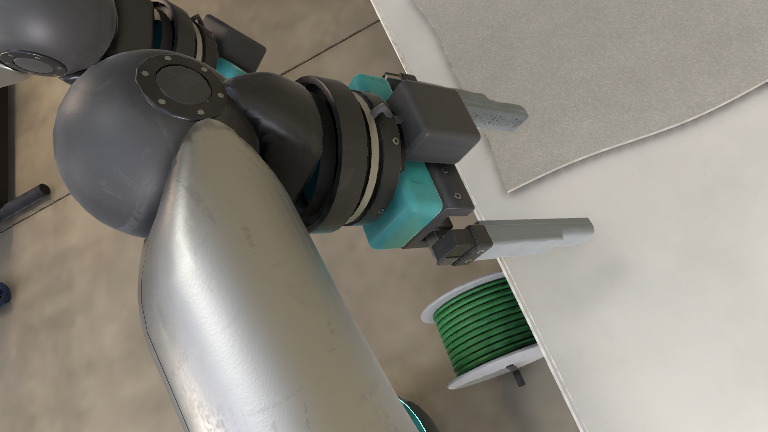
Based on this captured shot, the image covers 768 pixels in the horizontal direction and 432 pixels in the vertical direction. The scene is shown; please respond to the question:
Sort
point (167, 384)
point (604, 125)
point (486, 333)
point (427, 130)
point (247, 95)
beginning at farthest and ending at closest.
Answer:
point (486, 333)
point (604, 125)
point (427, 130)
point (247, 95)
point (167, 384)

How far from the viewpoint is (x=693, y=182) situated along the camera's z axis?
379 mm

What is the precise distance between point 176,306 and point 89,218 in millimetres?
2444

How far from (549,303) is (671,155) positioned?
0.150 metres

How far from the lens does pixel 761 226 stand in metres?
0.355

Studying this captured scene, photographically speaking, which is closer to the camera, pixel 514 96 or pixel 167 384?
pixel 167 384

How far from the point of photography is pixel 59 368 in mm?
2008

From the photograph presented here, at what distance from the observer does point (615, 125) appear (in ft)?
1.340

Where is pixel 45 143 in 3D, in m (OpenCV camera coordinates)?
(-1.703, -0.365, 2.522)

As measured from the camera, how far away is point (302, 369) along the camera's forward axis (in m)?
0.137

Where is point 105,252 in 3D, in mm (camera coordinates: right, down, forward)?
(-1187, 156, 2137)

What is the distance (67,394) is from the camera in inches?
76.84

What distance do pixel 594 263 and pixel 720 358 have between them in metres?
0.100

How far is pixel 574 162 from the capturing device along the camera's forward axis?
16.33 inches

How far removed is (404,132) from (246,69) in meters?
0.181

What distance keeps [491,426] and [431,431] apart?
243 millimetres

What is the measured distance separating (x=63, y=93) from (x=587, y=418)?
9.847 feet

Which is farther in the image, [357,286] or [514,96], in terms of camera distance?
[357,286]

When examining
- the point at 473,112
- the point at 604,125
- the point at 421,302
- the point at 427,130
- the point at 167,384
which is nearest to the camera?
the point at 167,384

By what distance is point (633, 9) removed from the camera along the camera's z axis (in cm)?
43.9

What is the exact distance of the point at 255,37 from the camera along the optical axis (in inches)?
89.53

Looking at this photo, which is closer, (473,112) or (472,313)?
(473,112)

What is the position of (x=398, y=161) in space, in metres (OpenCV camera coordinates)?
(0.006, -0.023, 0.216)
